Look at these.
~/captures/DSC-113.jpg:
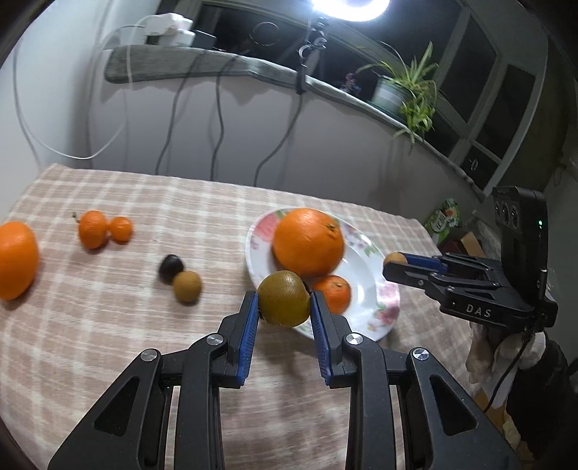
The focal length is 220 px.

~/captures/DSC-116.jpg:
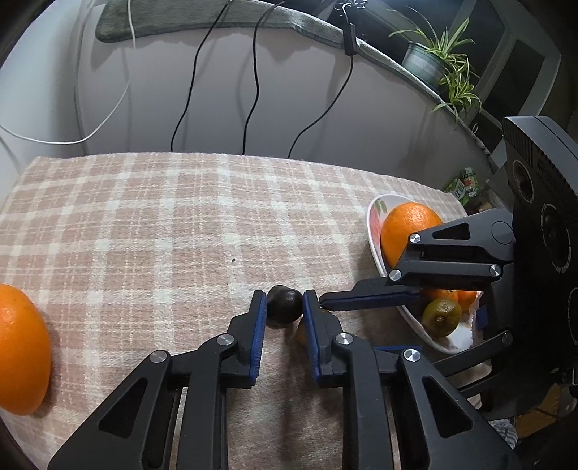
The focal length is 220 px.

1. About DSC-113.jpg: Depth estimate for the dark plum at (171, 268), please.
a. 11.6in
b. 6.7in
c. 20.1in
b
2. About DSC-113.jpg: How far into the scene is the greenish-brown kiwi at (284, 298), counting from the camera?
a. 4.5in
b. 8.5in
a
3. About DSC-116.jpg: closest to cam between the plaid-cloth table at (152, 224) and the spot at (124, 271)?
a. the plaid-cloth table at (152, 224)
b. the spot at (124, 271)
b
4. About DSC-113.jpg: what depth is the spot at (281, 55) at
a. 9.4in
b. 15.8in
b
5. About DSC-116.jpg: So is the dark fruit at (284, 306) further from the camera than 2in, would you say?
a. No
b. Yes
b
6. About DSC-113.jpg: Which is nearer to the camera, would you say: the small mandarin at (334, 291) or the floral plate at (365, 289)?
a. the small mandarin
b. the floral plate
a
